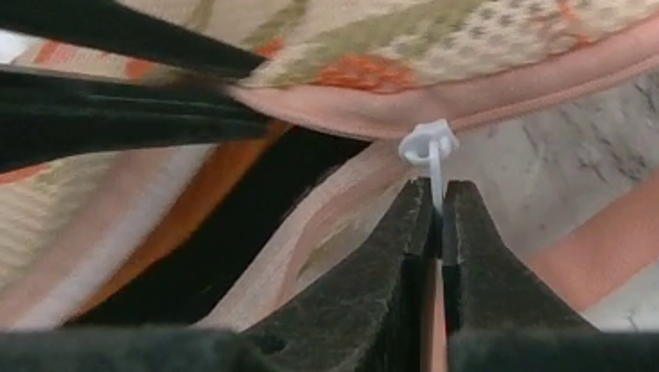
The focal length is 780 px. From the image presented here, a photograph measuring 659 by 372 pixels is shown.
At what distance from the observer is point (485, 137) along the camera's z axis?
9.65 inches

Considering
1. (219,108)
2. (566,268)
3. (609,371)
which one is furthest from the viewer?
(566,268)

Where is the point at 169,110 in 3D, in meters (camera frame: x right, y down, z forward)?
(-0.025, -0.013, 0.134)

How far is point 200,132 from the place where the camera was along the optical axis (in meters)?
0.139

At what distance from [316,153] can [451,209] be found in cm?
5.2

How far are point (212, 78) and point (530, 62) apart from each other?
58mm

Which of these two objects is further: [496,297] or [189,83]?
[189,83]

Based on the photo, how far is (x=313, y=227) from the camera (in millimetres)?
146

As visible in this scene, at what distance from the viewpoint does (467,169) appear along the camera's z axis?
24.7 cm

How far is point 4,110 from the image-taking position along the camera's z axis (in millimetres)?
114

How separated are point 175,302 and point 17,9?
77 millimetres

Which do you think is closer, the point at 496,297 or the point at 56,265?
the point at 496,297

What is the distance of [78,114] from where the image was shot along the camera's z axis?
0.123 meters

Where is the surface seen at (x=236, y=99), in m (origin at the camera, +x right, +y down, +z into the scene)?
(-0.016, -0.016, 0.143)

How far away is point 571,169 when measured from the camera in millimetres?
233

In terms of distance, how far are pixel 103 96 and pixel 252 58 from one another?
0.028 metres

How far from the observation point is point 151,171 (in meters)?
0.156

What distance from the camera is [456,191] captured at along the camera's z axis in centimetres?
13.3

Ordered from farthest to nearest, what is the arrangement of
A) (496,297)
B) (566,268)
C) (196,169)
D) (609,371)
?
(566,268)
(196,169)
(496,297)
(609,371)

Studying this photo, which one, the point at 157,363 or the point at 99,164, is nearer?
the point at 157,363

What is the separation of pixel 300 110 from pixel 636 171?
0.132m

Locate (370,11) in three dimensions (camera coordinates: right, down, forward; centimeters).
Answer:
(0.7, -3.1, 13.9)
